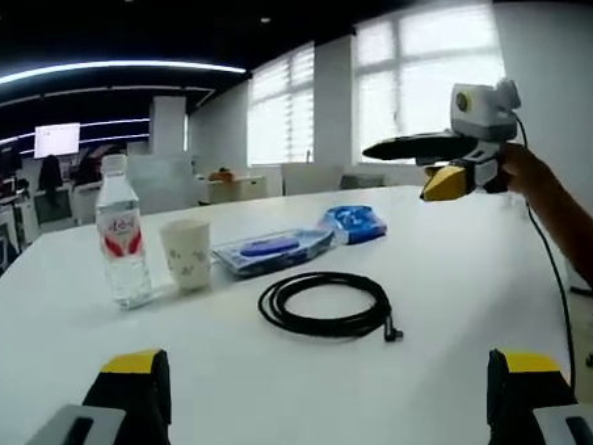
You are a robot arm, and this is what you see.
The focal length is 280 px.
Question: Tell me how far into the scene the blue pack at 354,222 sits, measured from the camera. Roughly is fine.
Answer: 22 inches

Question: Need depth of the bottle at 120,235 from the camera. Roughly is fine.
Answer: 10 inches

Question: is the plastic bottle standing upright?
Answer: yes, the bottle is standing upright on the table.

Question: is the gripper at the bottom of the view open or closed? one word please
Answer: open

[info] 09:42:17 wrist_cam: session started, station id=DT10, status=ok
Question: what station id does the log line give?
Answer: the station id is DT10.

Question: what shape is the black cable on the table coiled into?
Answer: it's coiled into a rounded loop.

